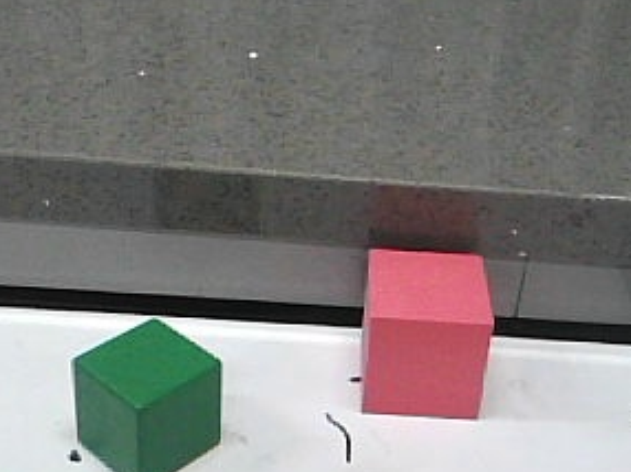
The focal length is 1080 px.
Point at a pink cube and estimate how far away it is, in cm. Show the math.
Position in the image: (431, 298)
Edge pixels: (423, 415), (432, 255)
Span in pixels = √((432 - 423)² + (415 - 255)²) = 160 px
Real span ≈ 8.0 cm
Distance = focal length × real span / span in pixels = 1080 × 8.0 / 160 = 54.0 cm
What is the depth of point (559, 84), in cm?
67.2
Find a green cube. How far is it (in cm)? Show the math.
Position in the image: (146, 387)
Edge pixels: (82, 442), (214, 358)
Span in pixels = √((214 - 82)² + (442 - 358)²) = 156 px
Real span ≈ 7.2 cm
Distance = focal length × real span / span in pixels = 1080 × 7.2 / 156 = 49.8 cm
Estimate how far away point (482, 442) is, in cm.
52.6
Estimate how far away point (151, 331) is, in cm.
49.9
